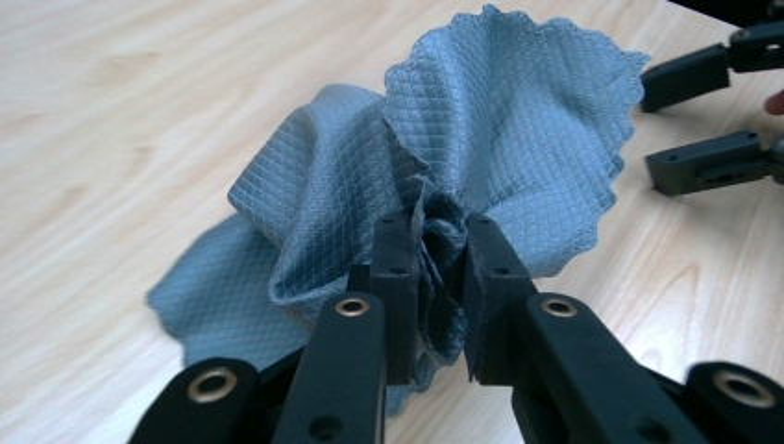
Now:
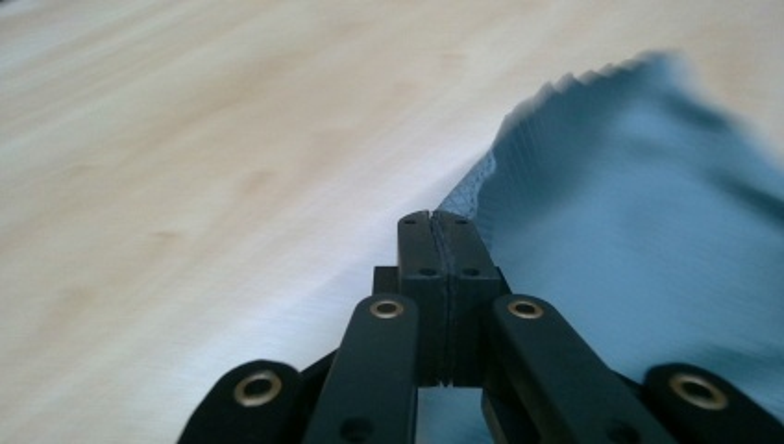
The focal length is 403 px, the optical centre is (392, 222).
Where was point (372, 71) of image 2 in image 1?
[36, 176]
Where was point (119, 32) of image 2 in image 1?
out of view
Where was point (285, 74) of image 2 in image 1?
out of view
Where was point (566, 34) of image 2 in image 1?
[275, 115]
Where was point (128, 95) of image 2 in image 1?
out of view
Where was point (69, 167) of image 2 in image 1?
out of view
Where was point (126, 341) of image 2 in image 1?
out of view
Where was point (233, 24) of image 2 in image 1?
out of view
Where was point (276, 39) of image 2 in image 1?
out of view
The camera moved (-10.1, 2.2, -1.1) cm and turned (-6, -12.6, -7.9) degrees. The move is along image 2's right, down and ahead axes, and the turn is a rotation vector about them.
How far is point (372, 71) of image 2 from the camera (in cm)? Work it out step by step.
Same point in image 1: (36, 176)
Lens distortion: small
Corrected for the turn = (36, 176) rotated by (6, 12.6, 7.9) degrees = (175, 105)
Parallax in x = 175 − 372 = -197 px
Pixels from centre = 175 − 392 = -217 px
Depth = (focal length × move right − pixels from centre × move ahead) ÷ parallax = (403 × (-10.1) − (-217) × (-1.1)) ÷ (-197) = (-4070.3 − 238.7) ÷ (-197) = -4309 ÷ (-197) = 21.9 cm
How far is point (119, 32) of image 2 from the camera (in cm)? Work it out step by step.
Same point in image 1: out of view, so can't triangulate
Estimated depth ≈ 24.5 cm
